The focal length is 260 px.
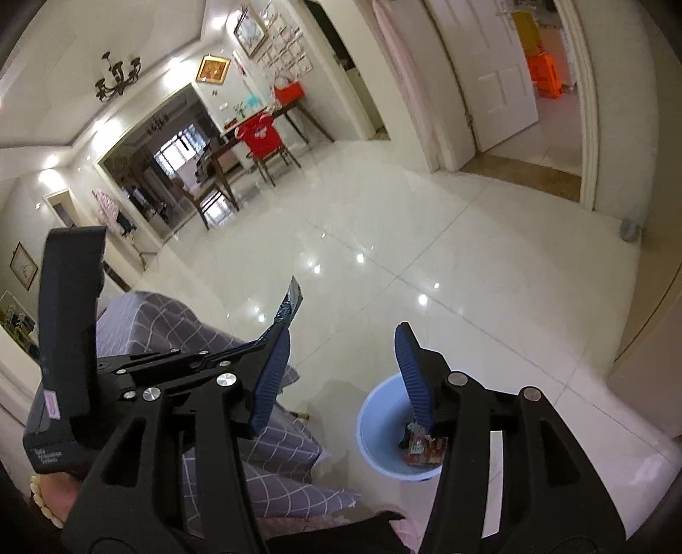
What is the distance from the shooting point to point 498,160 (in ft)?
4.259

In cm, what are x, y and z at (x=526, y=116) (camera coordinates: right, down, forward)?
(136.2, -109.3, 135.9)

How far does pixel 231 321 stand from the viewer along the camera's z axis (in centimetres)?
136.5

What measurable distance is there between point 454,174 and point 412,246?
24.38 inches

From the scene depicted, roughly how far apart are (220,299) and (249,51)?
3.409m

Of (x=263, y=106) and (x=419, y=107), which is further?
(x=263, y=106)

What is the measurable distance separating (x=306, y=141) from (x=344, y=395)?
3.513 m

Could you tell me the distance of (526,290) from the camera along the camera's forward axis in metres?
0.739

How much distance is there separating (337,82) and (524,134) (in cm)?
172.9

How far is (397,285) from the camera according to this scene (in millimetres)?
1034

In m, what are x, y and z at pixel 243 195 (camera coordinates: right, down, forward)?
(-1.259, -0.881, 3.125)

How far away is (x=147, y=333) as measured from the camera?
0.267m

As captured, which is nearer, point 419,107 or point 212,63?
point 419,107

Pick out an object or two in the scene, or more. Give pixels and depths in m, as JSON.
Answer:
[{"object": "pale blue bucket", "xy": [371, 422], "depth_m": 0.514}]

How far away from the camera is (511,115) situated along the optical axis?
4.342 feet

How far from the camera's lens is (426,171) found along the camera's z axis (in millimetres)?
1520

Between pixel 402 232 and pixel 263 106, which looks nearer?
pixel 402 232

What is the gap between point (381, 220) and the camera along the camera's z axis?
1.384m
